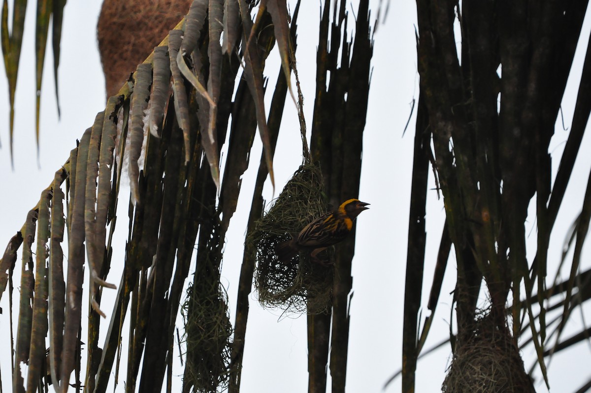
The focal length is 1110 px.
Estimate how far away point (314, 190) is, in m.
1.652
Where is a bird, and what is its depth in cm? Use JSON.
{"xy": [322, 231], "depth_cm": 149.2}
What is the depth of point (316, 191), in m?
1.653
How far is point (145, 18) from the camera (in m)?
2.109
